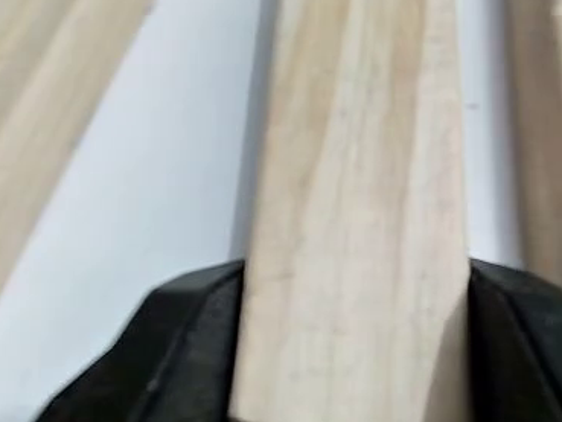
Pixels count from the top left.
Tell me if the spot at pixel (424, 43) is beyond 66 mm from the camera.
A. Yes
B. No
A
Depth check: is the spot at pixel (244, 34) in front of the spot at pixel (308, 320) from the camera's point of view?
A. No
B. Yes
A
What's the spatial distance between the spot at pixel (424, 43) and the spot at pixel (532, 223)?
A. 96 mm
B. 51 mm
C. 183 mm
B
is the camera less than 140 mm away from the spot at pixel (547, 297)
A. No
B. Yes
B
What's the camera depth reading for the spot at pixel (319, 11)?
A. 117 mm
B. 66 mm
A
How far from the camera would you say the spot at pixel (532, 223) is?
A. 108 mm
B. 73 mm
A
i need the depth for the spot at pixel (472, 278)
A. 81 mm
B. 42 mm
A
